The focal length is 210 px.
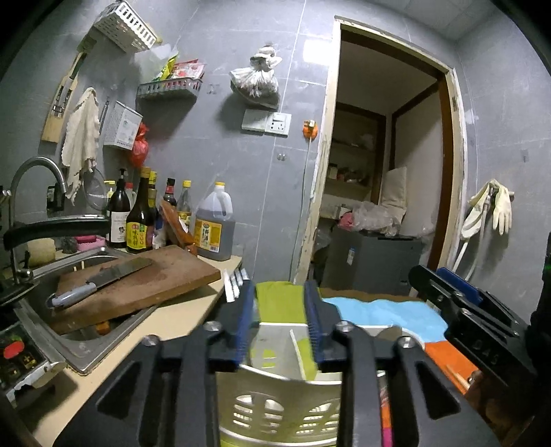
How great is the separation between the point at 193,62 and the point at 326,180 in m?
1.640

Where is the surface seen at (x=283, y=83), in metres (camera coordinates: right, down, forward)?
(0.025, -0.575, 0.669)

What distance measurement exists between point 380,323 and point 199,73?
1013 mm

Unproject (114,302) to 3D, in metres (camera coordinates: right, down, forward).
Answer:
(-0.280, 0.122, 0.270)

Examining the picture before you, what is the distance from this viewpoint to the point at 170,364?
64 mm

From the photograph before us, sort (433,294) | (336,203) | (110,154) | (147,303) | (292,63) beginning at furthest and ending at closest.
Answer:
(336,203) → (292,63) → (110,154) → (147,303) → (433,294)

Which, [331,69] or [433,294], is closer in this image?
[433,294]

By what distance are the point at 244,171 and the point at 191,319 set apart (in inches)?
21.40

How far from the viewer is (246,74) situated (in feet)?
1.907

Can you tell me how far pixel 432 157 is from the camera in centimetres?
110.0

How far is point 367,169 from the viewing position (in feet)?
6.454

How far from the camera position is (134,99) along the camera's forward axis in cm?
57.1

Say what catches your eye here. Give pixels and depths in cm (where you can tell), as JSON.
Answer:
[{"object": "doorway", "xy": [385, 171]}, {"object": "knife", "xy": [100, 280], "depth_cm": 31.1}, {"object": "wooden cutting board", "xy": [144, 285], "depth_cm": 33.9}, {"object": "sink", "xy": [86, 344]}, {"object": "oil jug", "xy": [214, 226], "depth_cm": 64.9}]

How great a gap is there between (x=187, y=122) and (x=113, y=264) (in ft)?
1.928

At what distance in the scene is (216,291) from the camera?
1.498 feet

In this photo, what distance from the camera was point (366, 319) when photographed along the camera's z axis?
0.387m

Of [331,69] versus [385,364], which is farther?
[331,69]

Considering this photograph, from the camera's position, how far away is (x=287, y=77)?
664 mm
